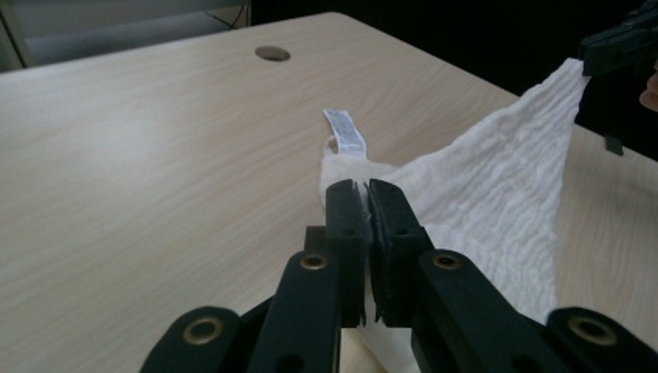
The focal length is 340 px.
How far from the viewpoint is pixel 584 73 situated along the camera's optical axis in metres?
0.244

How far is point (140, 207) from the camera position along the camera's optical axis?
0.247m

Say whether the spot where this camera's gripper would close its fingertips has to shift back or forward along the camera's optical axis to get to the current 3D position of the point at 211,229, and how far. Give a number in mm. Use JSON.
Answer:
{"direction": "forward", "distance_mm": 132}

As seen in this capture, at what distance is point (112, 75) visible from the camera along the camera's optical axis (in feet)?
1.170

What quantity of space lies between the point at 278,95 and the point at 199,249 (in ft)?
0.726

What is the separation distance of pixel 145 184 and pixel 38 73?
197 millimetres

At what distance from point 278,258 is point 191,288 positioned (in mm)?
59

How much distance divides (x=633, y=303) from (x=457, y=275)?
311 mm

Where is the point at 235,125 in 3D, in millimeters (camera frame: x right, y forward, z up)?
(-94, 337, 62)

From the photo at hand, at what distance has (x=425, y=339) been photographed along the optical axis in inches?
2.75

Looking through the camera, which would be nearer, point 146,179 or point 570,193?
point 146,179

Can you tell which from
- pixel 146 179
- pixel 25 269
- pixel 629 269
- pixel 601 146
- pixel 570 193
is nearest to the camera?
pixel 25 269

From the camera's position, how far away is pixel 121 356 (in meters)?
0.178

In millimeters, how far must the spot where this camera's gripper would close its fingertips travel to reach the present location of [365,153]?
232

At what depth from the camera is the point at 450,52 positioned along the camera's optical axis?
0.911 metres

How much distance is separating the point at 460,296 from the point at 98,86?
397mm

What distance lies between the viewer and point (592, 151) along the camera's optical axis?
44.6 cm

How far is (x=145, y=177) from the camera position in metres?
0.267

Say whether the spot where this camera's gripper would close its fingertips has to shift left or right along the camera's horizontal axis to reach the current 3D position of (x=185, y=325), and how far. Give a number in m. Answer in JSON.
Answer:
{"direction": "left", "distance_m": 0.034}

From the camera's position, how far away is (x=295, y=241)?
9.88 inches

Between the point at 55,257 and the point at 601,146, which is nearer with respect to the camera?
the point at 55,257

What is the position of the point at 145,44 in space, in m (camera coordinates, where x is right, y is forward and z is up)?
(-0.944, 1.715, 0.730)

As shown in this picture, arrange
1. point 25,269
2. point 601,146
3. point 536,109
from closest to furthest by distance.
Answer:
point 25,269
point 536,109
point 601,146

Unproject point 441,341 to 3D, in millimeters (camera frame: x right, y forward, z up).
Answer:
(22, 66, -30)

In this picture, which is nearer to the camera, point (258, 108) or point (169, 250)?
point (169, 250)

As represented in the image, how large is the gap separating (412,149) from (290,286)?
321 millimetres

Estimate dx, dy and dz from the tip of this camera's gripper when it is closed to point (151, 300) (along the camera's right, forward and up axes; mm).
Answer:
(-116, 88, -61)
